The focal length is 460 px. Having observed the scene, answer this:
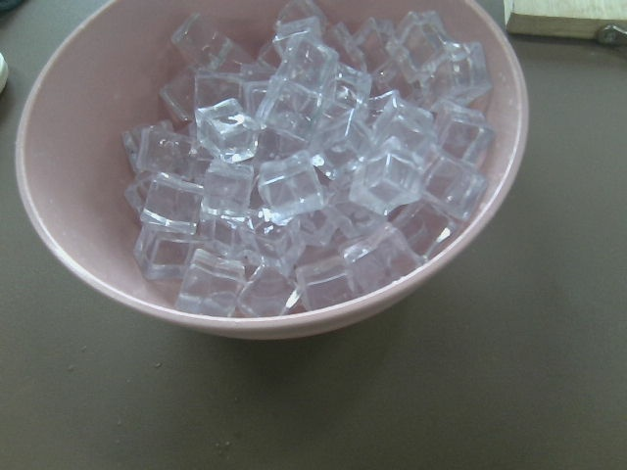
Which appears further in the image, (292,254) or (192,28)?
(192,28)

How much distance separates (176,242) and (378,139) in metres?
0.102

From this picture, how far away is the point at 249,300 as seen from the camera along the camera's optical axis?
19.3cm

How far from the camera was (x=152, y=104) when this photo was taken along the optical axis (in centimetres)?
25.0

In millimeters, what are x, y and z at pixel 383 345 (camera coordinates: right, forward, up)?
(35, 232, -55)

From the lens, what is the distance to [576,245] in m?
0.250

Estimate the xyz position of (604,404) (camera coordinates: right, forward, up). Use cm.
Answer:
(13.6, 21.1, -7.8)

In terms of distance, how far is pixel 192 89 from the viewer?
0.810 feet

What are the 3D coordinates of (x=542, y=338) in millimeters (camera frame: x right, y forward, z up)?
(114, 228, -50)

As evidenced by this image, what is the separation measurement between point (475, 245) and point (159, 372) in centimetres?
18.3

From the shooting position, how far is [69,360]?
0.239m

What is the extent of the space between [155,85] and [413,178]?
153 millimetres

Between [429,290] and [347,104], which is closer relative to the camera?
[347,104]

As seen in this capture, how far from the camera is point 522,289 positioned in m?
0.241

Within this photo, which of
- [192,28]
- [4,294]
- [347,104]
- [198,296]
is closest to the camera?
[198,296]

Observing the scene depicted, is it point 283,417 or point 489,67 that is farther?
point 283,417

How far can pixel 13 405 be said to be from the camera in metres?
0.230

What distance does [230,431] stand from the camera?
217mm

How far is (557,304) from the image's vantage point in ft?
0.773

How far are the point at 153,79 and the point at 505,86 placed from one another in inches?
6.97

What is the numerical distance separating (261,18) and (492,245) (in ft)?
0.592

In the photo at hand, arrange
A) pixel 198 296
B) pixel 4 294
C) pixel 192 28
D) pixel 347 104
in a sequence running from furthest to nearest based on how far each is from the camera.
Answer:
pixel 4 294
pixel 192 28
pixel 347 104
pixel 198 296

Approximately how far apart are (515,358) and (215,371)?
0.150 metres
